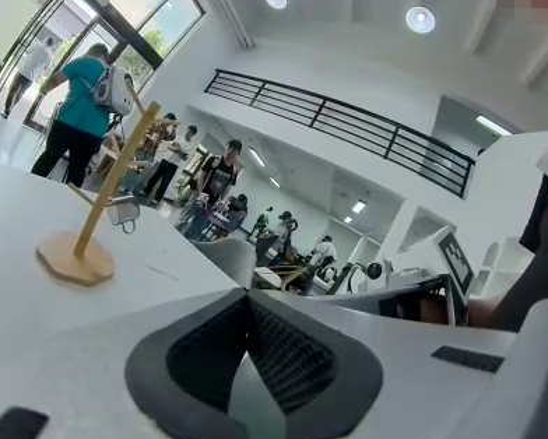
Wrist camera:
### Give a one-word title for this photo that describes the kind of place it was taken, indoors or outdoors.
Indoors

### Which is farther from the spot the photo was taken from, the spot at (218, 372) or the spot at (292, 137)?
The spot at (292, 137)

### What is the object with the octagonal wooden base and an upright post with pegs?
A wooden mug tree

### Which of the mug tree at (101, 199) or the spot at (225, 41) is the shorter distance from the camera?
The mug tree at (101, 199)

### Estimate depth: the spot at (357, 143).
368 cm

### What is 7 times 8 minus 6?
7 times 8 minus 6 is 50.

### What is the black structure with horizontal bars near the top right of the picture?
It is a railing along an upper level.

